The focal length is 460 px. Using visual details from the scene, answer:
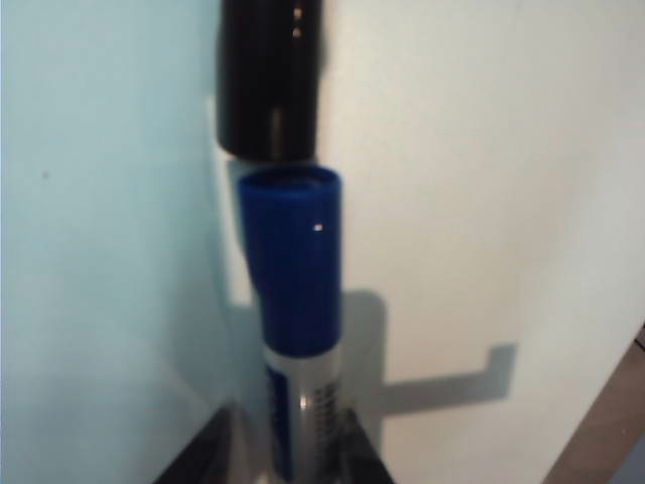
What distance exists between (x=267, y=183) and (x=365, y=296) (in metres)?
0.039

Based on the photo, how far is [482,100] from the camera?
0.090 metres

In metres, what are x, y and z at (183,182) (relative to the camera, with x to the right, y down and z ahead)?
(-0.027, -0.011, 0.085)

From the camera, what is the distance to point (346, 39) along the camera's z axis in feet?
0.265

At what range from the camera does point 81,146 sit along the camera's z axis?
7.9cm

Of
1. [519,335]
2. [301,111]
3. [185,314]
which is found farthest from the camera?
[519,335]

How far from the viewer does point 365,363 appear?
0.110 meters

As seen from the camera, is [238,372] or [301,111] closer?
[301,111]

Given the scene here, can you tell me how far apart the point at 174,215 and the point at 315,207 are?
3.0 cm

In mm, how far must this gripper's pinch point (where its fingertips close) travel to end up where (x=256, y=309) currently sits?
25

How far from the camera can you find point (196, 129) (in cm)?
8.2

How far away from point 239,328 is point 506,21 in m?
0.080

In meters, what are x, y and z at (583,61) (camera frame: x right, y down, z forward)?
(0.050, -0.036, 0.091)

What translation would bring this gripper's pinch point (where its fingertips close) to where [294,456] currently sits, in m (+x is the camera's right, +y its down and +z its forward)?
(0.002, 0.005, -0.002)

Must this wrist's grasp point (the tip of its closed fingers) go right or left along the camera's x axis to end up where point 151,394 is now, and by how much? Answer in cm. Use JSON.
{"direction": "left", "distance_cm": 3.0}

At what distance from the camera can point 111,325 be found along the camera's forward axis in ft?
0.307

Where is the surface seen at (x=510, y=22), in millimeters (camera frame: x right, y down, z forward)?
(33, -41, 85)

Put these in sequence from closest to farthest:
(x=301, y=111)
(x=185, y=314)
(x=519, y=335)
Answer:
(x=301, y=111)
(x=185, y=314)
(x=519, y=335)

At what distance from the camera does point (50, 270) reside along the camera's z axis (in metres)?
0.087

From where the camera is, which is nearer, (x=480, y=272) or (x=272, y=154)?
(x=272, y=154)

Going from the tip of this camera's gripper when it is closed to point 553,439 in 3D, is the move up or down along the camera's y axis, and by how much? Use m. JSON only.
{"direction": "down", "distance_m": 0.020}

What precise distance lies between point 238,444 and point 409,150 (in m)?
0.080

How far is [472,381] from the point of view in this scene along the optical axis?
0.120 m

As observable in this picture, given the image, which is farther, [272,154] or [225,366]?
[225,366]

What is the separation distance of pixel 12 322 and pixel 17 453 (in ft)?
0.113

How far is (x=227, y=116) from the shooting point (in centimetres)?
7.5

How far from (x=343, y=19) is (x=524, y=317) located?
81 mm
